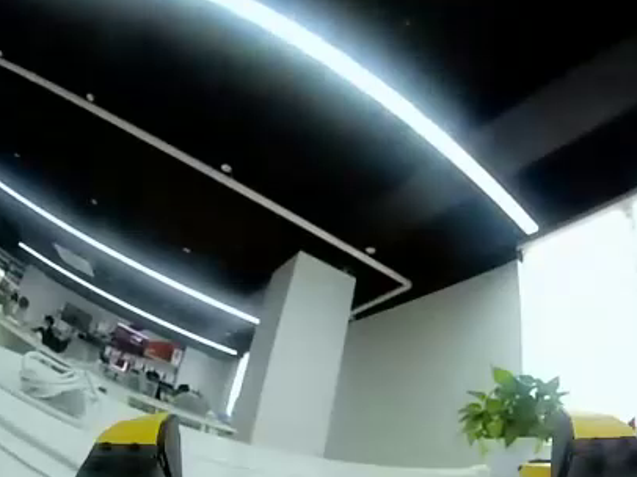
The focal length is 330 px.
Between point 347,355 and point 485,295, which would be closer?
point 485,295

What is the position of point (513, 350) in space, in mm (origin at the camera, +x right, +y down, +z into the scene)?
(1355, 779, 1939)

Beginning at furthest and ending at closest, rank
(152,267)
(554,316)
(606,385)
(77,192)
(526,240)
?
(152,267) > (77,192) > (526,240) > (554,316) > (606,385)

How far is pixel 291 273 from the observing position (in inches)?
127.42

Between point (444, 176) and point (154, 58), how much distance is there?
230.1 cm

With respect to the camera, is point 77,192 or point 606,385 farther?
point 77,192

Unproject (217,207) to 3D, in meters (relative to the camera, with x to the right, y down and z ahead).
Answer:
(-0.991, -0.303, 3.141)

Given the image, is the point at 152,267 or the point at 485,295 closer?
the point at 485,295

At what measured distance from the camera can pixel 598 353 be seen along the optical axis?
1385 millimetres

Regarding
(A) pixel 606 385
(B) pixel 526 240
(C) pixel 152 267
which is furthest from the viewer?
(C) pixel 152 267

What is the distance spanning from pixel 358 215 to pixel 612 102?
2.13 m

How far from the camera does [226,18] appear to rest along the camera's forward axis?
1659 millimetres

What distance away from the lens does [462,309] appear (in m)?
2.55

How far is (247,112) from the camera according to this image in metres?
2.22

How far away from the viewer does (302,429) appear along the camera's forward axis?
260.4 centimetres

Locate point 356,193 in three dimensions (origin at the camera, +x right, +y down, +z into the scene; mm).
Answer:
(296, -349, 2568)

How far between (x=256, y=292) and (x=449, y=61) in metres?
3.39

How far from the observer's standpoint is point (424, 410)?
2.29 meters

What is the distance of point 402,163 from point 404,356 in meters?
1.72

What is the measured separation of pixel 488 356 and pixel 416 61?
2047 millimetres

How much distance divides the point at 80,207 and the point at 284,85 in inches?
134.47

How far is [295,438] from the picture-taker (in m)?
2.53

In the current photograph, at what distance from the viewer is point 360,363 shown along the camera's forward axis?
10.737ft
